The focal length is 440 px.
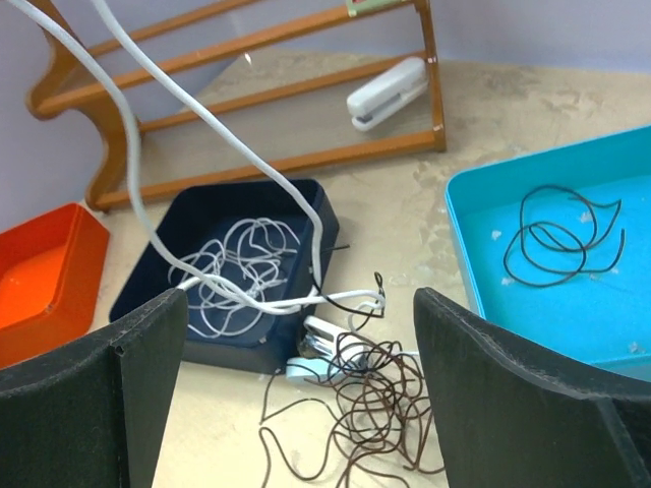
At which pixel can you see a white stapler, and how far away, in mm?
(389, 86), 503 mm

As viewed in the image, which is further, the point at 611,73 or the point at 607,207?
the point at 611,73

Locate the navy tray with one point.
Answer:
(170, 266)

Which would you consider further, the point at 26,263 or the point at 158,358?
the point at 26,263

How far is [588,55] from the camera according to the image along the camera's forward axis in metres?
0.499

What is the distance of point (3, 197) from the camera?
64.2 cm

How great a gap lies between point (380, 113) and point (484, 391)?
0.464 m

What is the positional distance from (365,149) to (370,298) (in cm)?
17.9

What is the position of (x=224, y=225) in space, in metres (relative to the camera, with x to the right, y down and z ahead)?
(-0.122, -0.022, 0.525)

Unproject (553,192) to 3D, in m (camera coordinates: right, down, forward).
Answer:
(0.203, -0.046, 0.404)

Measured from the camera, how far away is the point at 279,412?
14.15 inches

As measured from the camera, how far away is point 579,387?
0.067 m

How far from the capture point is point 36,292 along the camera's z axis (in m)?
0.566

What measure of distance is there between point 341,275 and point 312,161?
0.154 m

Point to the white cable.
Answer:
[134,142]

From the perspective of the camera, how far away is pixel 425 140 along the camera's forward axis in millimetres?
474

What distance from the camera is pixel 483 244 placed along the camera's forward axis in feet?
1.304

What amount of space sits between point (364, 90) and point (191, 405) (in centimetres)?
37.9

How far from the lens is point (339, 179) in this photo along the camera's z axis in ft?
1.697

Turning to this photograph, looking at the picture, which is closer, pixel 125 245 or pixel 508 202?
pixel 508 202
